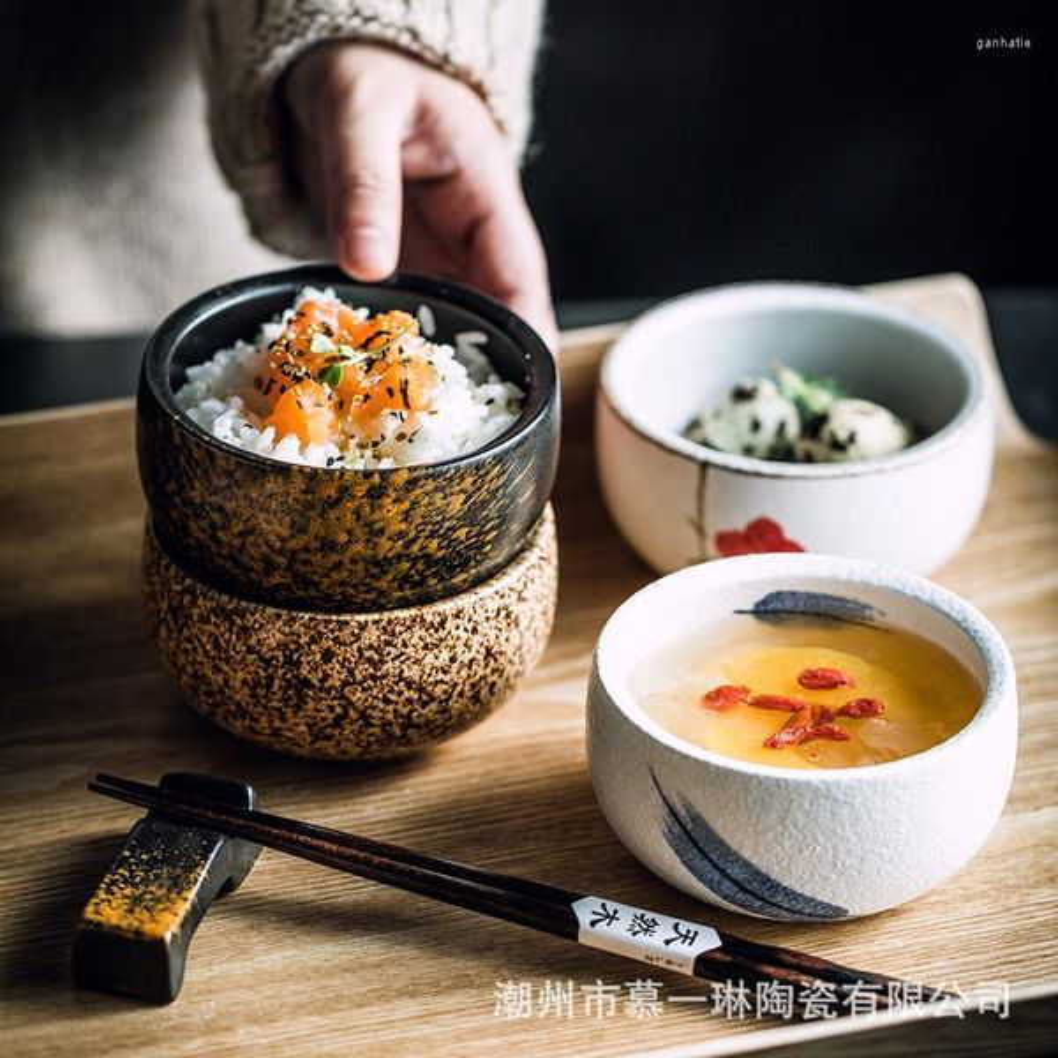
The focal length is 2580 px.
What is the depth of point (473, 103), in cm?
89.2
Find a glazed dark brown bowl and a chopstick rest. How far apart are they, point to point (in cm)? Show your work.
Glazed dark brown bowl: at (342, 505), depth ~ 66.4 cm
Chopstick rest: at (159, 894), depth ~ 65.0 cm
Gap in the image plane ~ 10.8 cm
Depth gap = 66.4 - 65.0 = 1.4 cm
Total distance = sqrt(gap in the image plane**2 + depth gap**2) = sqrt(10.8**2 + 1.4**2) = 10.9 cm
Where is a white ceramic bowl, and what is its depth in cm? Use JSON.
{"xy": [782, 804], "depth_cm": 63.3}
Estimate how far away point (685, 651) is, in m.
0.69
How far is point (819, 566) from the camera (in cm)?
70.6
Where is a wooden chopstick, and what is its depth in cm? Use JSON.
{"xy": [498, 894], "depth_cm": 66.3}
